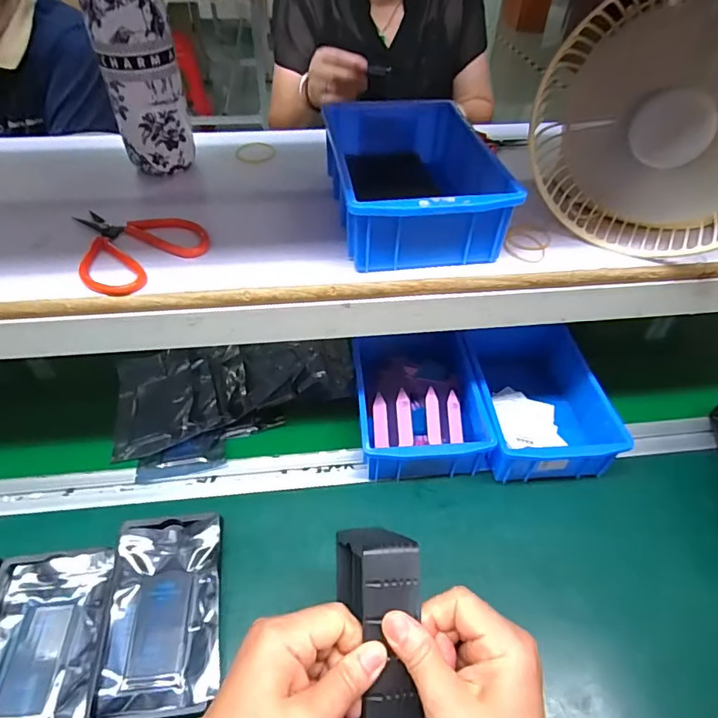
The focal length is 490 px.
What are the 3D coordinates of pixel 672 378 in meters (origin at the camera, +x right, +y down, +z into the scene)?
(0.590, 0.037, 0.922)

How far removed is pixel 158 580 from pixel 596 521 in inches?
17.05

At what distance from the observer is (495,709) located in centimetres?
25.1

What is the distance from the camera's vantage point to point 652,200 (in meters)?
0.42

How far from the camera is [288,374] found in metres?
0.59

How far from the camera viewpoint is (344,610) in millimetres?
289

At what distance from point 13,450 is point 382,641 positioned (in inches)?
24.54

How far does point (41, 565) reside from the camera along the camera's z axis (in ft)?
1.43

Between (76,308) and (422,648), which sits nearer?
(422,648)

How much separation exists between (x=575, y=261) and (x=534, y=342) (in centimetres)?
22.7

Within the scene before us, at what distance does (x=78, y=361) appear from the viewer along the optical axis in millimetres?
731

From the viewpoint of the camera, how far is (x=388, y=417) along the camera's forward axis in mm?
530

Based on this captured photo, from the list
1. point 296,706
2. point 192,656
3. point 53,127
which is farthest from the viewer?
point 53,127

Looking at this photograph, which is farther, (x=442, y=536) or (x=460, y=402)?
(x=460, y=402)

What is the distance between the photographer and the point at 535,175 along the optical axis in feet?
1.37

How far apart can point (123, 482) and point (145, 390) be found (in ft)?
0.38

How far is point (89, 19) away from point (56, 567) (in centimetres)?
45.8

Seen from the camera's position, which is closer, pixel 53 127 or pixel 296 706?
pixel 296 706

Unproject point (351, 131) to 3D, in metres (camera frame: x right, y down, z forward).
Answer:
(-0.007, -0.223, 0.480)

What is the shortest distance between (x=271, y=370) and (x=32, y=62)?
2.150 feet

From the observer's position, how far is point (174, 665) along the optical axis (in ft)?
1.29

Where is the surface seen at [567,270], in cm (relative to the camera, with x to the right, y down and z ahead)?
(17.1, -7.3, 40.4)

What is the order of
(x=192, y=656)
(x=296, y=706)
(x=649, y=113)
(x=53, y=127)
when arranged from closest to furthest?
(x=296, y=706) → (x=649, y=113) → (x=192, y=656) → (x=53, y=127)
